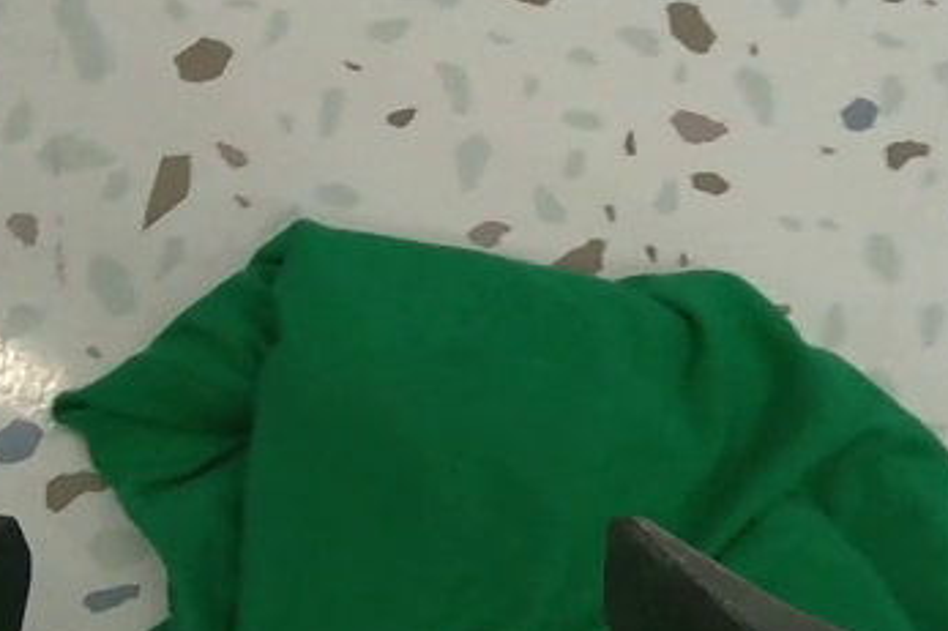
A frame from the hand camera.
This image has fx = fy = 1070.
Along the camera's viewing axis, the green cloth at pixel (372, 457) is 28 cm out.
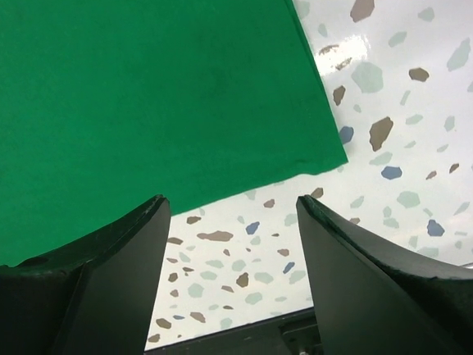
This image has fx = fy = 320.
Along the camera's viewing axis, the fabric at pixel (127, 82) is 22 cm out.
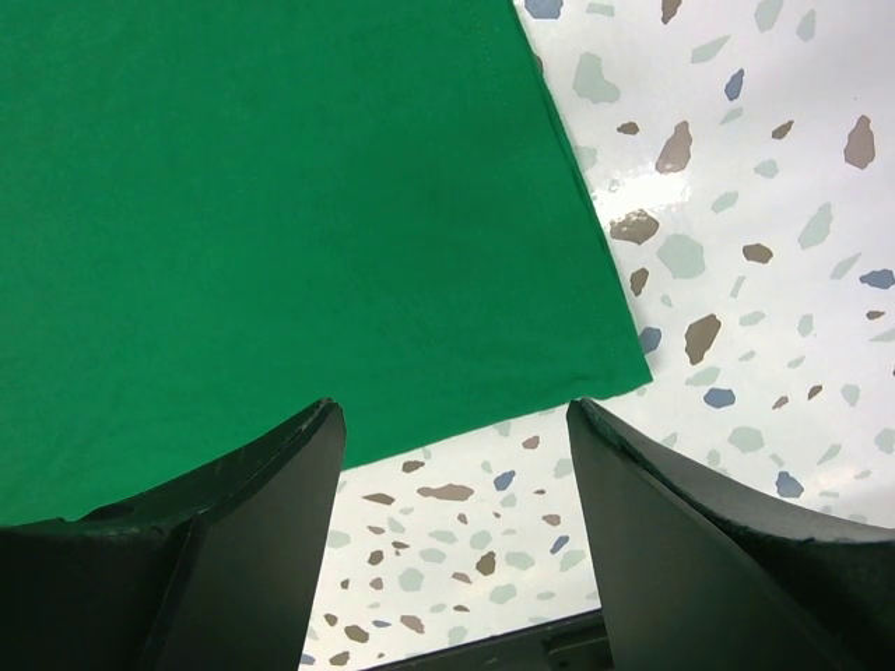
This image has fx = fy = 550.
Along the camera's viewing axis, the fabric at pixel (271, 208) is 24 cm out.
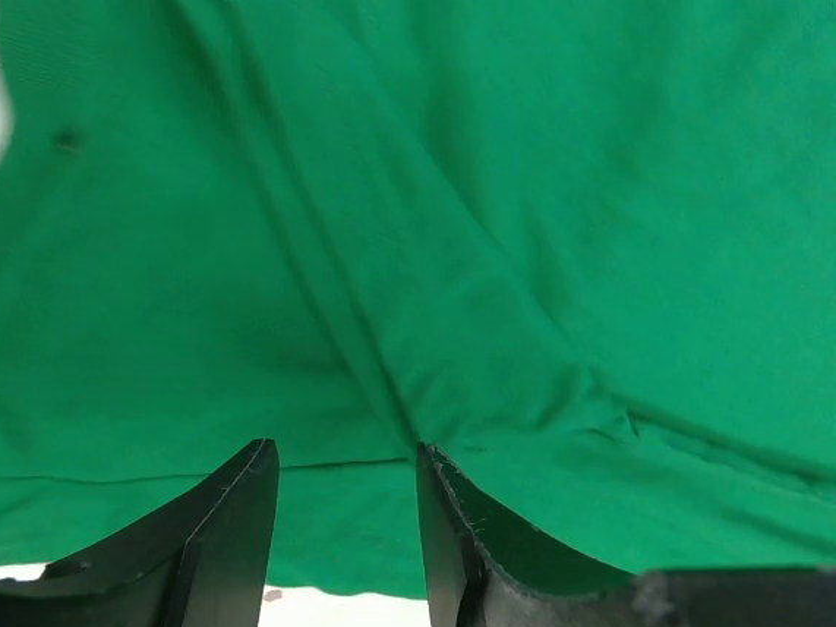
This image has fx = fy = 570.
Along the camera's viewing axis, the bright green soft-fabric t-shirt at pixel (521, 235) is 17 cm out.
